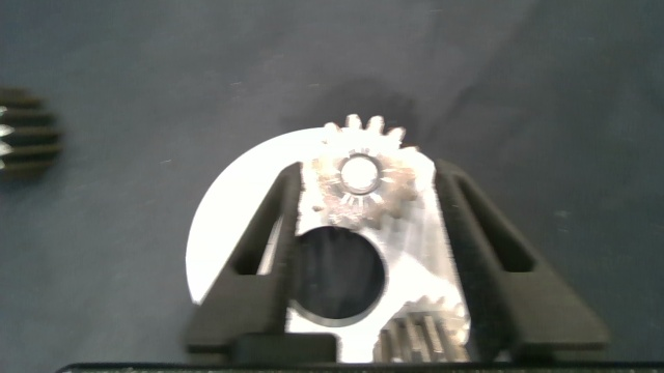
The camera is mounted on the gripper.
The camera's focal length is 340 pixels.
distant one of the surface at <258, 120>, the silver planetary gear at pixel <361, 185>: the surface at <258, 120>
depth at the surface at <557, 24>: 137 millimeters
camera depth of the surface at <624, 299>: 154 millimeters
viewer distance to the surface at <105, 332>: 179 millimeters
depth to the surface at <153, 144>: 159 millimeters
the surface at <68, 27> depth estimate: 153 millimeters
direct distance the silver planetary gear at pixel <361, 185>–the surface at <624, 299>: 138 millimeters
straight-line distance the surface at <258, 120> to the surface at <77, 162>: 94 millimeters
